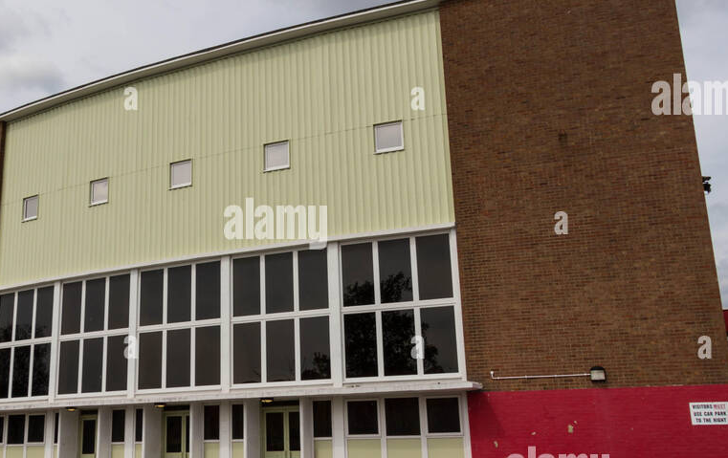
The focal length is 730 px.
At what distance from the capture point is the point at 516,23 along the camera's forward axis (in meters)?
15.4

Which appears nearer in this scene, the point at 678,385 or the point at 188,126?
the point at 678,385

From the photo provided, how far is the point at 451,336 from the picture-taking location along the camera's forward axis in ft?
46.3

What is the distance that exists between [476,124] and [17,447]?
549 inches

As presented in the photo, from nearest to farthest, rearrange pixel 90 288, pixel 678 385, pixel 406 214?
pixel 678 385
pixel 406 214
pixel 90 288

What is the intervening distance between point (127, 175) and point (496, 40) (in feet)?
30.5

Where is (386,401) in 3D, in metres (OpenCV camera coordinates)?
(0.42, 3.42, 14.39)

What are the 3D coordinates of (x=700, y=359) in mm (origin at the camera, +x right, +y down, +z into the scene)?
(5555, 2188, 12768)

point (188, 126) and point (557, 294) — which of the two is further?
point (188, 126)

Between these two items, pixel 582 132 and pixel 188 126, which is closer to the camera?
pixel 582 132

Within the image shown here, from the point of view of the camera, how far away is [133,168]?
17894 millimetres

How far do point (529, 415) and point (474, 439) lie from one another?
1094mm

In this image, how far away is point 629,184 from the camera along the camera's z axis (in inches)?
547

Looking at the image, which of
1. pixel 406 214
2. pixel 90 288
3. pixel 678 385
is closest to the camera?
pixel 678 385

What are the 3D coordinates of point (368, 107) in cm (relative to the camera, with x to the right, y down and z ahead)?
(7, -262, 1600)

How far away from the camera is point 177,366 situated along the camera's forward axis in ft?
52.4

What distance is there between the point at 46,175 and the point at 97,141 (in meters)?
1.98

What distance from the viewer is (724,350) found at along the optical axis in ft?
41.8

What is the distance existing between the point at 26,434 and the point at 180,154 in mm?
8359

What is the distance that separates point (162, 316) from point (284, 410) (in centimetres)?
369

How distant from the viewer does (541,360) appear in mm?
13472

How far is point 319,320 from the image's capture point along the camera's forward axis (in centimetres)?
1490

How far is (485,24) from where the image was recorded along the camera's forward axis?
15.6m
